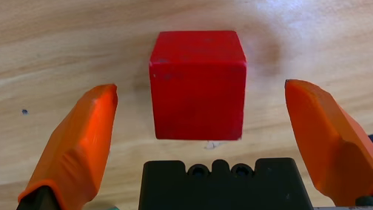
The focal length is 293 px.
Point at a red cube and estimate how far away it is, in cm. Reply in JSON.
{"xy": [199, 83], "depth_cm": 12.1}
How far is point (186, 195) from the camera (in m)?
0.073
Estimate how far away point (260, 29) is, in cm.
15.1
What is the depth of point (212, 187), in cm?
7.5
